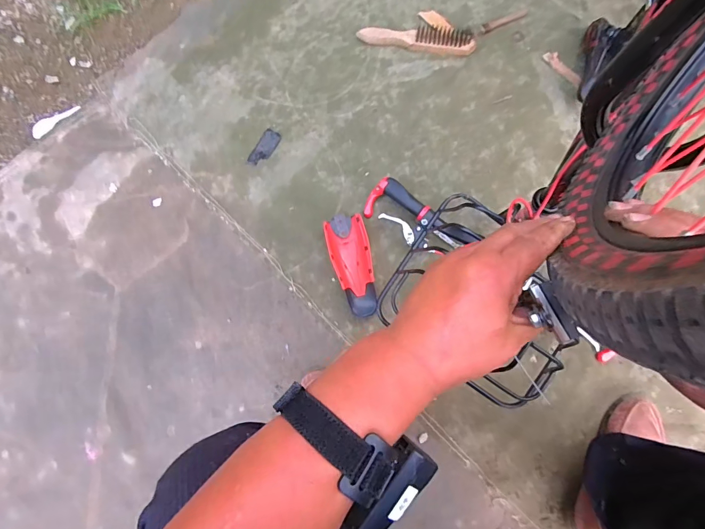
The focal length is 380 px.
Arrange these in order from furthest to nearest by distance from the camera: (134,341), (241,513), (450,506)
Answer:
(134,341)
(450,506)
(241,513)

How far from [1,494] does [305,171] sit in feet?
2.75

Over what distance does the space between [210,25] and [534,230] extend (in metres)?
0.91

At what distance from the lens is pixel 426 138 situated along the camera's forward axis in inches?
31.58

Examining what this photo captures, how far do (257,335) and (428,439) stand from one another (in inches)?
14.78

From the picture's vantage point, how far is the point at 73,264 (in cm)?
75.7

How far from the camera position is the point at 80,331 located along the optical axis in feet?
2.46

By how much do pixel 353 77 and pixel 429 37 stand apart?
7.47 inches

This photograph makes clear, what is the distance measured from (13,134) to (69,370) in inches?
20.71

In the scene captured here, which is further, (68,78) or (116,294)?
(68,78)

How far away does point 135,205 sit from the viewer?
0.79m

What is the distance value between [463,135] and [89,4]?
2.941ft

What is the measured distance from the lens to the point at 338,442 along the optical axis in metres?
0.22

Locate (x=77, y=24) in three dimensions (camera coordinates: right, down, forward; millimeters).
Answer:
(-625, -544, 861)

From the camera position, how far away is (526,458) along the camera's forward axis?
69.2cm

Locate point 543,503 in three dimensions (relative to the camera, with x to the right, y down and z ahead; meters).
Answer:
(0.340, 0.423, 0.673)

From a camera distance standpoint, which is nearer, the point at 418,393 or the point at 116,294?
the point at 418,393

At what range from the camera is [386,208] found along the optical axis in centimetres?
78.0

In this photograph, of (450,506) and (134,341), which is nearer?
(450,506)

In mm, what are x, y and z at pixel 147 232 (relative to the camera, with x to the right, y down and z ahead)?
(-420, -65, 777)

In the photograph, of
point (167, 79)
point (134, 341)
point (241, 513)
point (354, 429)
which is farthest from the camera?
point (167, 79)

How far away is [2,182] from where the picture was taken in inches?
30.92

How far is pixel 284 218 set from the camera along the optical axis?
30.40 inches
